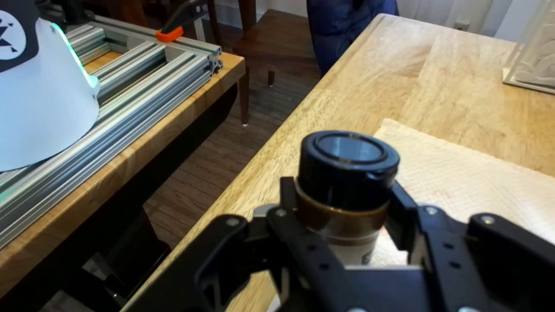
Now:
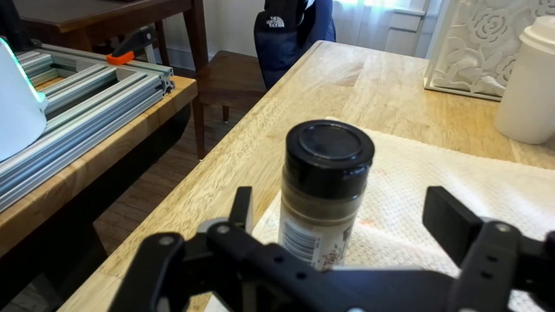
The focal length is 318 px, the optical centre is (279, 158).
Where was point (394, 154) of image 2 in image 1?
[460, 170]
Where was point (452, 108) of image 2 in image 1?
[536, 111]
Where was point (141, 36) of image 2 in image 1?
[190, 10]
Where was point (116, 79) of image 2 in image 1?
[165, 59]
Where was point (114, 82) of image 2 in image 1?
[163, 61]
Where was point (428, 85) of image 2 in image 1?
[509, 79]
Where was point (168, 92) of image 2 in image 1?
[216, 72]
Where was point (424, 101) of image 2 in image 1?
[501, 99]
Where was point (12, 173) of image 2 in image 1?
[68, 165]
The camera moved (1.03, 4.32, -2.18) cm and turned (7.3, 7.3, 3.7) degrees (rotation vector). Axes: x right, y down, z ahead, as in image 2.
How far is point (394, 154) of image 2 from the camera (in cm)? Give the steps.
In image 1: (460, 170)
Lens distortion: small
Corrected for the turn = (460, 170) rotated by (-7.3, -7.3, -3.7) degrees = (413, 199)
Shift in y = 199 - 154 = 45 px
Pixels from centre = 199 - 158 = 41 px
Depth = (focal length * move down - pixels from centre * move ahead) / shift = (318 * 4.32 - 41 * (-2.18)) / 45 = (1373.76 - (-89.38)) / 45 = 1463.14 / 45 = 32.5 cm
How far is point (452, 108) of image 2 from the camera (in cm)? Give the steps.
In image 1: (536, 111)
Lens distortion: small
Corrected for the turn = (536, 111) rotated by (-7.3, -7.3, -3.7) degrees = (470, 141)
Shift in y = 141 - 108 = 33 px
Pixels from centre = 141 - 158 = -17 px
Depth = (focal length * move down - pixels from centre * move ahead) / shift = (318 * 4.32 - (-17) * (-2.18)) / 33 = (1373.76 - 37.06) / 33 = 1336.7 / 33 = 40.5 cm
